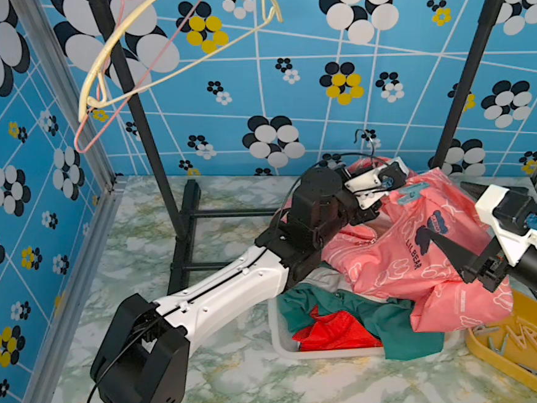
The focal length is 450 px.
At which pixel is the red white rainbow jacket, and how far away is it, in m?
(336, 331), 0.843 m
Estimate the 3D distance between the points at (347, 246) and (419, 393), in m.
0.328
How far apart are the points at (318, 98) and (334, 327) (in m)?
0.544
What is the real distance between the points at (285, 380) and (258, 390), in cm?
5.6
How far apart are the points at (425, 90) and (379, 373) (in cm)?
64.7
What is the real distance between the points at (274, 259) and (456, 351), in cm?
52.6
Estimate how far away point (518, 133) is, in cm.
115.5
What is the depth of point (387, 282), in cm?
71.0
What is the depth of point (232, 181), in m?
1.226
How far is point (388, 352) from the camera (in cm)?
78.4
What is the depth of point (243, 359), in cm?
91.4
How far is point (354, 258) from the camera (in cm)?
78.0
